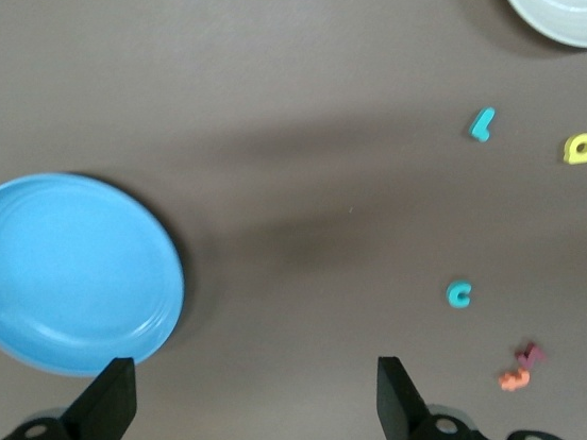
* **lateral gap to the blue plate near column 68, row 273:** Left 18.9 cm
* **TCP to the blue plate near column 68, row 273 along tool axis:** 21.5 cm
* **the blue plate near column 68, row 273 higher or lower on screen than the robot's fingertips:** Higher
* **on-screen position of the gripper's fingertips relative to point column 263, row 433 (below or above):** Above
